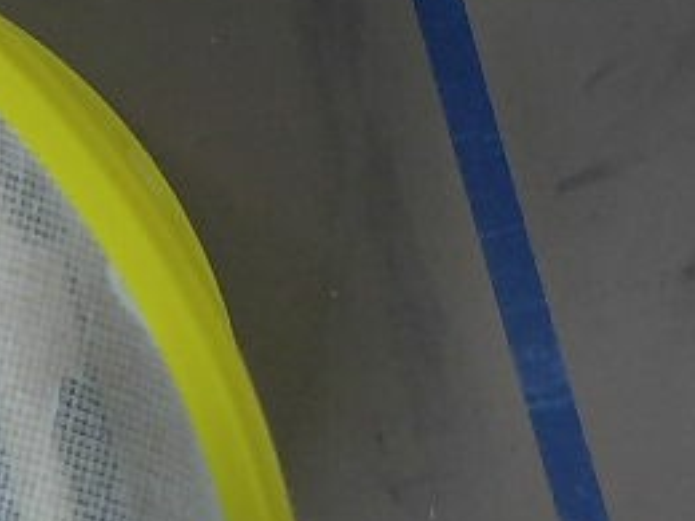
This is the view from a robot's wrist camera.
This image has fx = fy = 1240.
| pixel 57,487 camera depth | 164 millimeters |
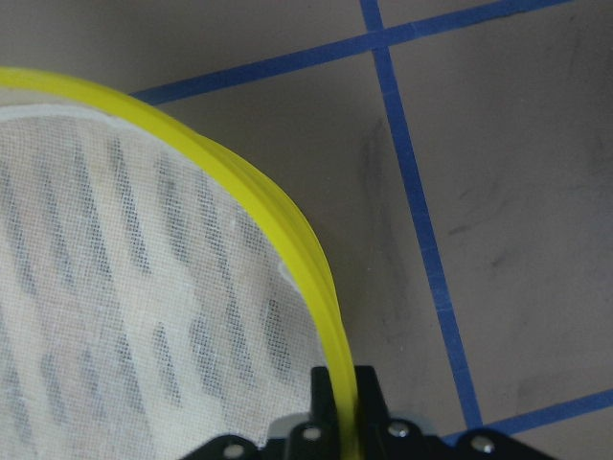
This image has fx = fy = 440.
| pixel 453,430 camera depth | 259 millimeters |
